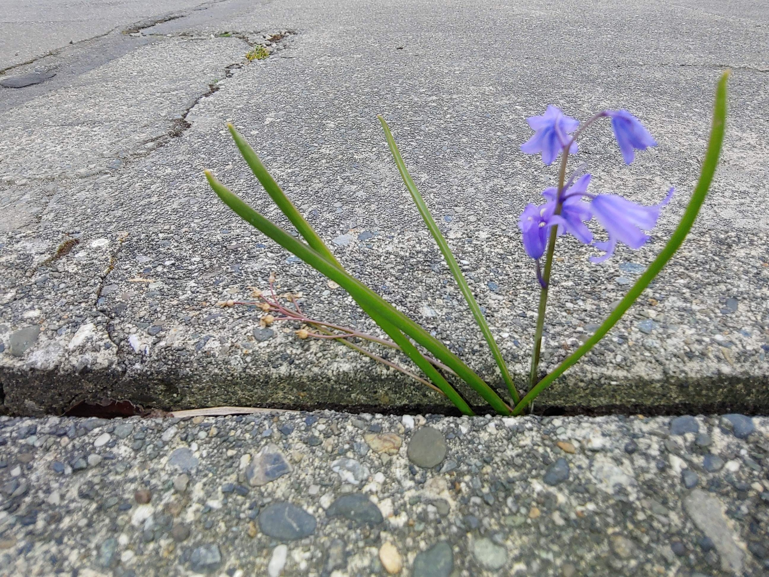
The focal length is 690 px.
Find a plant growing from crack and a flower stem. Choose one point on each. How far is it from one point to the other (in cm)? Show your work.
Plant growing from crack: at (532, 236), depth ≈ 24.8 cm
Flower stem: at (548, 274), depth ≈ 25.8 cm
Offset in the image plane ≈ 1.6 cm
Depth offset = 25.8 − 24.8 = 1.0 cm
Distance = √(offset in the image plane² + depth offset²) = √(1.6² + 1.0²) = 1.9 cm
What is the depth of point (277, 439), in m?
0.29
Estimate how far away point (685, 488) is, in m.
0.26
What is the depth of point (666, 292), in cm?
34.9
